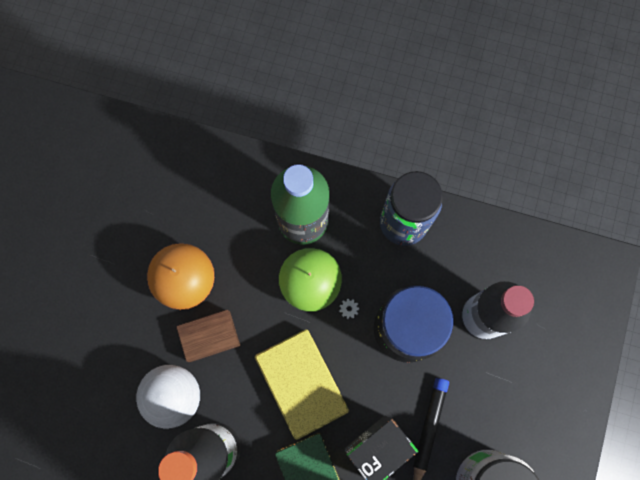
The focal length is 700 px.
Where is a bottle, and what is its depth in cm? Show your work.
Position in the image: (301, 204)
Opposite edges: (273, 204), (328, 204)
Size in pixels = 328 − 273 = 55 px
True size ≈ 6.0 cm
Depth = focal length × true size ÷ size in pixels = 700 × 6.0 ÷ 55 = 76.4 cm
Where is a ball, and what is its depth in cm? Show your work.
Position in the image: (168, 396)
Opposite edges: (137, 396), (199, 396)
Size in pixels = 199 − 137 = 62 px
True size ≈ 6.9 cm
Depth = focal length × true size ÷ size in pixels = 700 × 6.9 ÷ 62 = 77.9 cm
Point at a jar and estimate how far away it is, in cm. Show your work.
Position in the image: (413, 324)
Opposite edges: (387, 298), (439, 351)
Size in pixels = √((439 − 387)² + (351 − 298)²) = 74 px
True size ≈ 7.9 cm
Depth = focal length × true size ÷ size in pixels = 700 × 7.9 ÷ 74 = 74.7 cm
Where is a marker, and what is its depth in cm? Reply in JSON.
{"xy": [430, 428], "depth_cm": 82.1}
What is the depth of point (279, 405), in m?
0.820
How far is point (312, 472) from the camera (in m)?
0.803
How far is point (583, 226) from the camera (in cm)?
154.5
